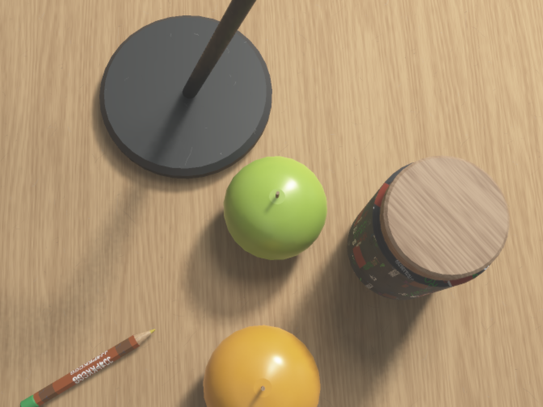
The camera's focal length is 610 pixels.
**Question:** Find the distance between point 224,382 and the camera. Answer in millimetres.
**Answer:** about 404 mm

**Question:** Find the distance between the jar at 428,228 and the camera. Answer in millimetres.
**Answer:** about 372 mm

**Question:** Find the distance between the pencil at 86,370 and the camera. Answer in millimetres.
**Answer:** about 460 mm

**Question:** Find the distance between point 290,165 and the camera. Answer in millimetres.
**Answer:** about 446 mm

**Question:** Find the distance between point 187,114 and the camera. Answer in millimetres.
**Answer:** about 502 mm

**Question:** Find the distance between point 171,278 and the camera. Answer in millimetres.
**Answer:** about 488 mm

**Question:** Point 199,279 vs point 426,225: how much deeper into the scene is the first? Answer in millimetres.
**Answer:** about 116 mm

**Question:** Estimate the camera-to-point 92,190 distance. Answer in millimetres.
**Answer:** about 502 mm

